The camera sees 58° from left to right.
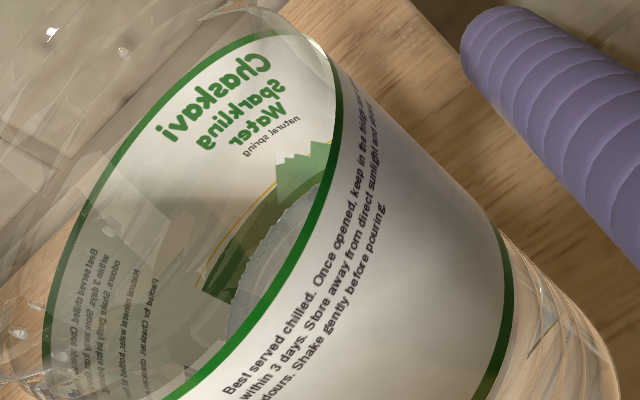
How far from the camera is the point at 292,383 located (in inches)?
2.79

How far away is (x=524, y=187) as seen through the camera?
0.606 feet

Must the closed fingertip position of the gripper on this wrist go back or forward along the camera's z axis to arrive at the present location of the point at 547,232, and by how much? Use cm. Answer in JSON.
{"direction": "forward", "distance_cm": 3.2}

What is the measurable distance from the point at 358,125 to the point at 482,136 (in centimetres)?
14.3

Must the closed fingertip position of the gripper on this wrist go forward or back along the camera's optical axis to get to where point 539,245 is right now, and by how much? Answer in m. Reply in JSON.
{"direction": "forward", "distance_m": 0.031}

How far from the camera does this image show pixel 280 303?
6.5cm

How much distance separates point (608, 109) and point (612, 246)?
4.05 inches

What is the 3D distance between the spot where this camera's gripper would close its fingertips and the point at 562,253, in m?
0.087

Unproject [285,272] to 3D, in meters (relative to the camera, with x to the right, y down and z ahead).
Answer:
(-0.004, 0.008, 0.064)

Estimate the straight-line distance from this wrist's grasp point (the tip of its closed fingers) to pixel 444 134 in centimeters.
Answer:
10.5

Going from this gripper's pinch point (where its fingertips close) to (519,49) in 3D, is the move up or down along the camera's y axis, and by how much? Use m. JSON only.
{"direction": "up", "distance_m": 0.031}

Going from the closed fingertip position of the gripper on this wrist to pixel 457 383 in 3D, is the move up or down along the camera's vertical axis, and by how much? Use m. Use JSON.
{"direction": "down", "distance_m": 0.020}

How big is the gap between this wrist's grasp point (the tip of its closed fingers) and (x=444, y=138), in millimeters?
104

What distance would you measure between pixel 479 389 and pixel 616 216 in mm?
42

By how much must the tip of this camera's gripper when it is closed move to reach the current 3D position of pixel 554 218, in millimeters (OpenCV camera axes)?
(83, -2, 32)

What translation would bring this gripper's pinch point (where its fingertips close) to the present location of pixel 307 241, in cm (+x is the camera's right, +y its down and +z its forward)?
(1.2, -0.3, -7.5)

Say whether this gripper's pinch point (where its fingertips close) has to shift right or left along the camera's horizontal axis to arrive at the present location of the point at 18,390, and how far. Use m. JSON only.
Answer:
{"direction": "left", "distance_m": 0.170}

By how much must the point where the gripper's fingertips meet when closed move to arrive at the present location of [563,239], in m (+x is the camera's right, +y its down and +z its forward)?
(0.084, 0.004, 0.027)

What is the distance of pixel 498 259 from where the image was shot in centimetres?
9.8

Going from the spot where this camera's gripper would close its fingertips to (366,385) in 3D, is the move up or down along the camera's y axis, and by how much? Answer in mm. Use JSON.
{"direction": "down", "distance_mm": 17}
